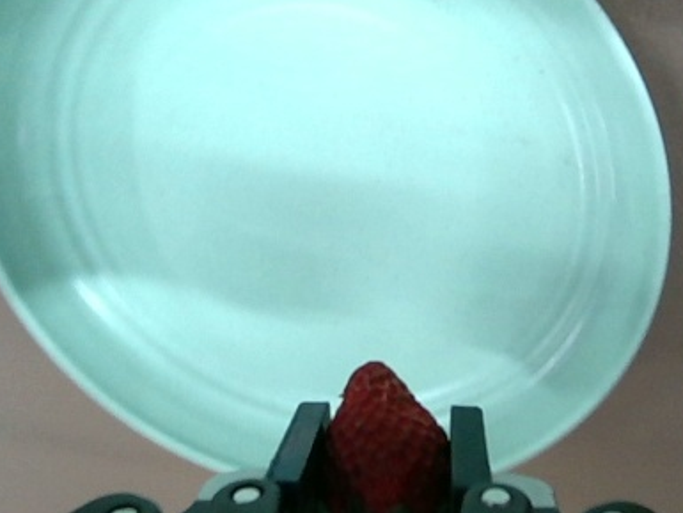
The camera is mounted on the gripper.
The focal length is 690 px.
Between the pale mint-green plate located at column 213, row 130 and the red strawberry located at column 387, row 455, which is nearer the lens?
Answer: red strawberry
Camera-to-point at column 298, row 82 range? (Unit: cm)
Answer: 19.3
What is the distance between the red strawberry located at column 387, row 455 and the pale mint-green plate located at column 213, row 130, measured point to point? (Unit: cm)
Answer: 11.3
Compute the depth of the point at column 453, row 110 in camera coordinates. (Unit: cm)
Answer: 18.5
Where along the depth axis is the point at column 563, row 430, counting from the camera? (Unit: cm)
Answer: 20.2
Depth of the point at column 508, row 103 from the viewer? (Unit: cm)
Answer: 17.9
